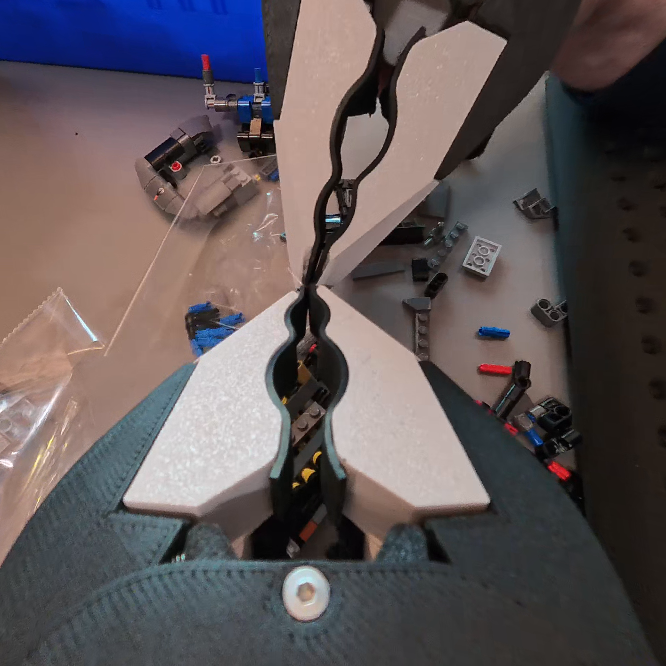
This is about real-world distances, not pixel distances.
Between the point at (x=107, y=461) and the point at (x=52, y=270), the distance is 222 millimetres.
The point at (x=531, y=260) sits 239 millimetres from the camera.
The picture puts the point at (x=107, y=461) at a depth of 68 millimetres.
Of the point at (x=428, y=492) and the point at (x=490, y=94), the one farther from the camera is the point at (x=490, y=94).
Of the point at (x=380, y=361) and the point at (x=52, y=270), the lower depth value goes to the point at (x=380, y=361).
